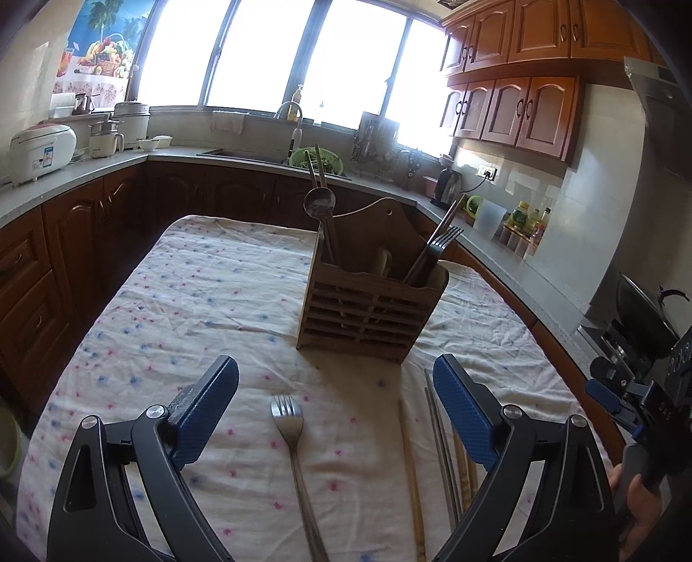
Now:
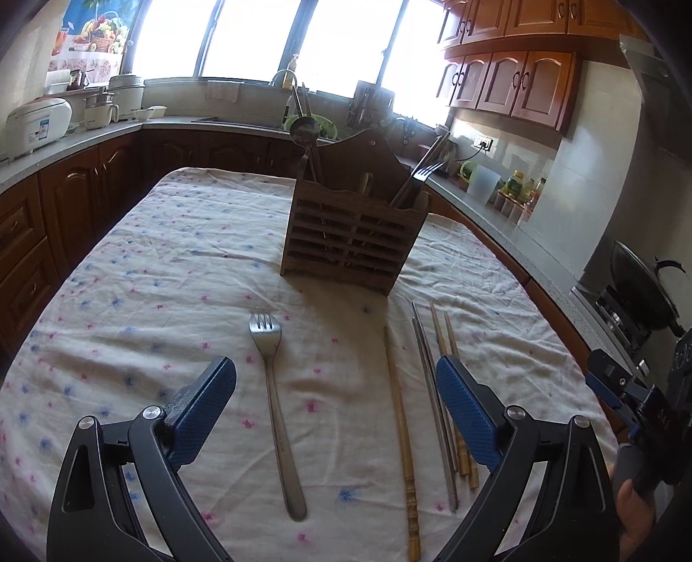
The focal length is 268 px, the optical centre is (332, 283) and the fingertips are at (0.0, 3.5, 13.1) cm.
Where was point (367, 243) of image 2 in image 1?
[383, 320]
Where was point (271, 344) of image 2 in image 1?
[294, 430]
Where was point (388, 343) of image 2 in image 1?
[402, 417]
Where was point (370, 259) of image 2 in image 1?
[385, 334]
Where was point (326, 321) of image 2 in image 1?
[344, 399]
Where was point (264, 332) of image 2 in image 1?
[286, 417]
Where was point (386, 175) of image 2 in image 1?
[401, 247]
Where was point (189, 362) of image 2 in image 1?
[216, 449]
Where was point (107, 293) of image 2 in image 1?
[123, 369]
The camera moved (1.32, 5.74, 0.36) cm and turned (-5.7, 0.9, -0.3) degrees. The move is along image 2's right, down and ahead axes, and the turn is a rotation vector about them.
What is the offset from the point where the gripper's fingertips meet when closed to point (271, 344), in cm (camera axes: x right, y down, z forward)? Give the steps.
In image 1: (294, 430)
Lens distortion: too large to triangulate
Depth by eye ≈ 21.3 cm
Right of the camera ≈ -5.0 cm
Down from the camera ≈ 5.0 cm
From the fingertips = (right, down, depth) − fingertips = (-5.0, 5.0, 21.3) − (0.0, 3.5, 13.1) = (-5.0, 1.5, 8.2) cm
Would the fingertips close on that exact spot? no
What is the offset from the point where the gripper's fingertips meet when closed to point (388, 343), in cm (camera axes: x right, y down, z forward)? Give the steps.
In image 1: (402, 417)
Lens distortion: too large to triangulate
Depth by eye ≈ 26.5 cm
Right of the camera ≈ 5.7 cm
Down from the camera ≈ 6.1 cm
From the fingertips = (right, down, depth) − fingertips = (5.7, 6.1, 26.5) − (0.0, 3.5, 13.1) = (5.7, 2.6, 13.4) cm
Would the fingertips close on that exact spot? no
